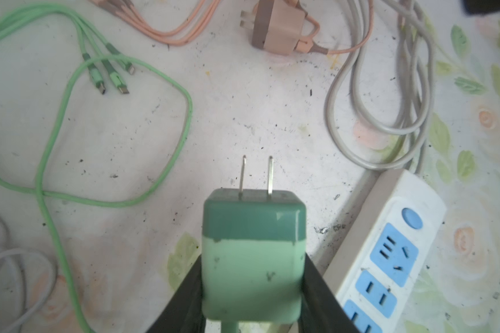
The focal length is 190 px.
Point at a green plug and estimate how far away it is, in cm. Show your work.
Pixel: (254, 221)
Edge pixels: (202, 243), (305, 245)
Span in the image = √((305 − 202)² + (245 − 243)²) = 103 px
Real span ≈ 3.9 cm
Distance from the camera = focal length × real span ÷ span in the image = 190 × 3.9 ÷ 103 = 7.2 cm
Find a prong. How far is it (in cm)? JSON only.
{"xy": [271, 166], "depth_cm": 12.5}
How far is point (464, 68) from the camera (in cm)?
25.9
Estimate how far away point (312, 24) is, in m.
0.24
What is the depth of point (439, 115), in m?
0.23
